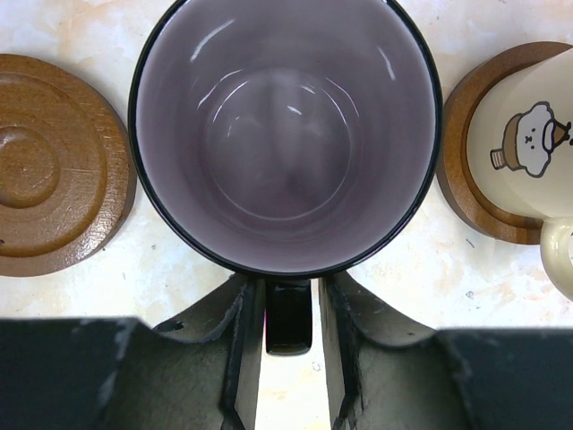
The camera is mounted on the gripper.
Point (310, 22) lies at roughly 11.4 cm from the camera.
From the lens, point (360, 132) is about 14.2 cm away.
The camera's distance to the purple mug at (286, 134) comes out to 15.4 cm.
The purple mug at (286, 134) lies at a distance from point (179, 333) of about 10.6 cm.
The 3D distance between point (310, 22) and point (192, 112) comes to 5.1 cm.
